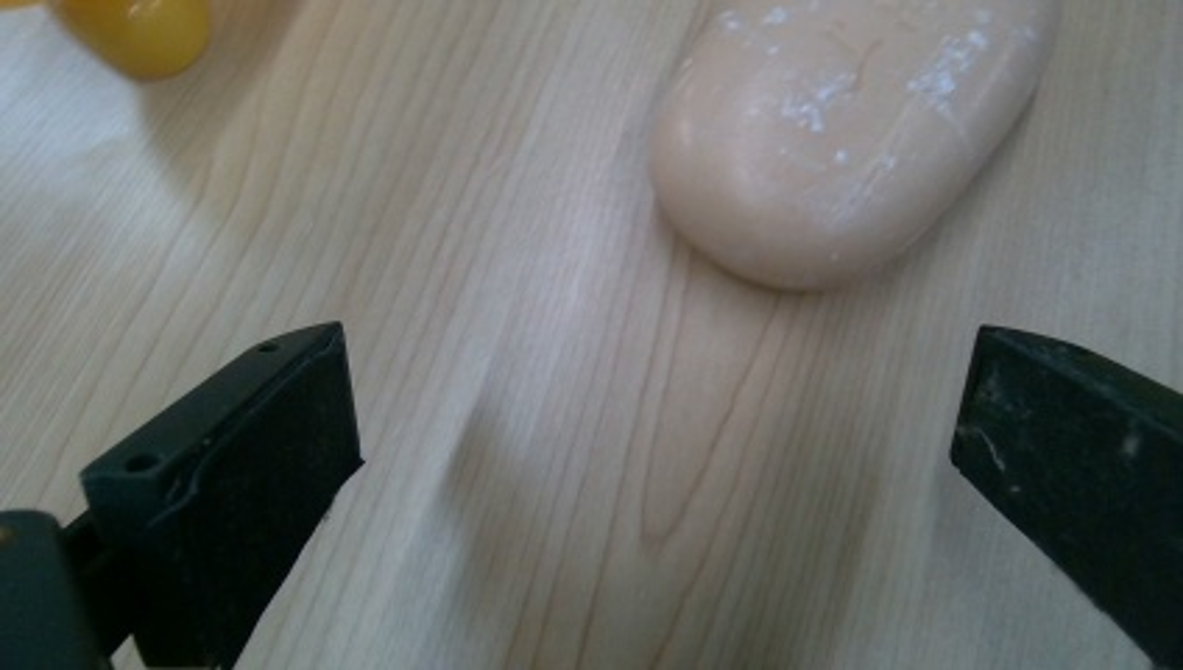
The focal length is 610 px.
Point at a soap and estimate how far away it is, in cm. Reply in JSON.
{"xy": [844, 132], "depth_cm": 10.6}
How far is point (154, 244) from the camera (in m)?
0.144
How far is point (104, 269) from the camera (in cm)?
14.4
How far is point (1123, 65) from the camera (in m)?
0.131
